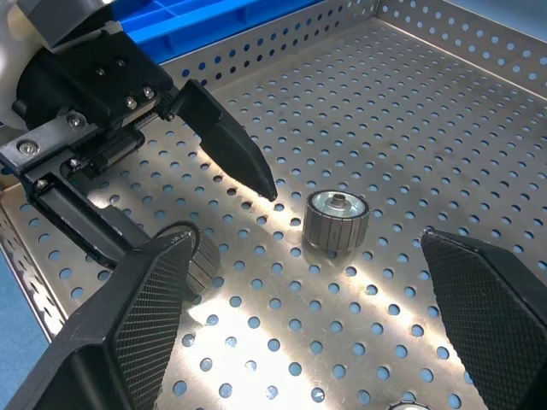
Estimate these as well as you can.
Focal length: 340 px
1. Not the length, the width: how wide is the metal roller at (x=337, y=213) in cm? Tell me briefly.
Maybe 3.6 cm.
